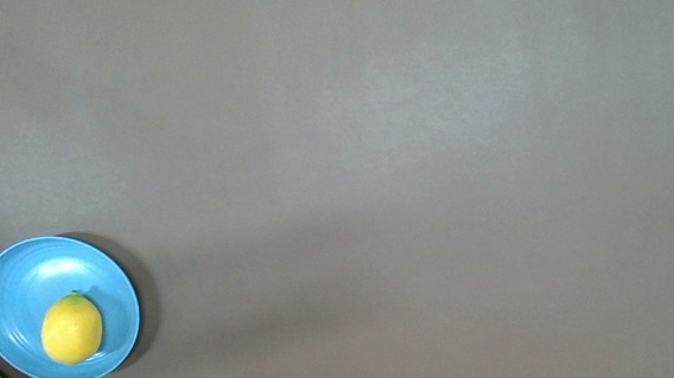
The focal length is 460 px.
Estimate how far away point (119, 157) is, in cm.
57.4
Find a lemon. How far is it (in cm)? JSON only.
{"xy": [71, 328], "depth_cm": 55.0}
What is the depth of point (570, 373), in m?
0.655
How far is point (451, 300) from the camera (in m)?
0.627
